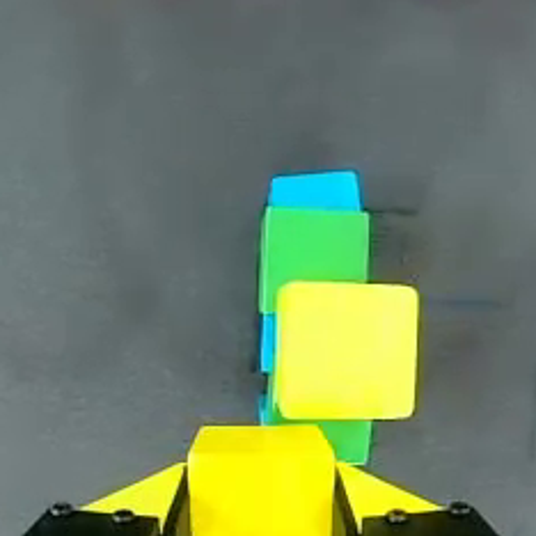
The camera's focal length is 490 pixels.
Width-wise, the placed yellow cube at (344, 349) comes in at 31 millimetres.
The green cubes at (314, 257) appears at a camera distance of 131 millimetres.
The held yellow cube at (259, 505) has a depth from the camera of 92 millimetres.
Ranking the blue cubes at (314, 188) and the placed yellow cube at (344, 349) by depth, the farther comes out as the blue cubes.
